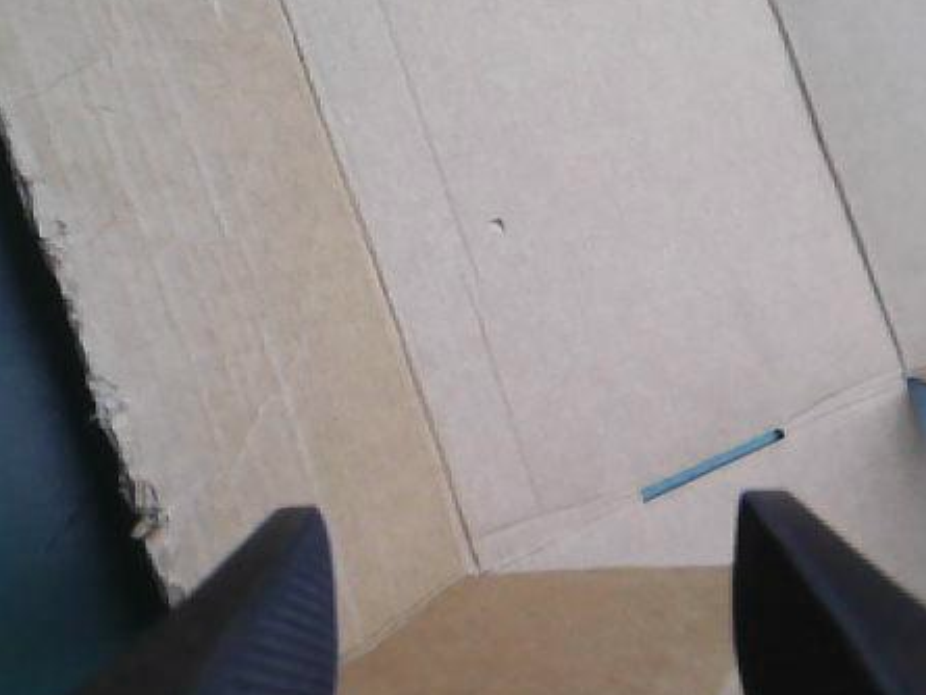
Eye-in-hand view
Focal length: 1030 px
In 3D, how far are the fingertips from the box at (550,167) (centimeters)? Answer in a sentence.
The straight-line distance between the gripper tips and the box at (550,167) is 21.6 cm.
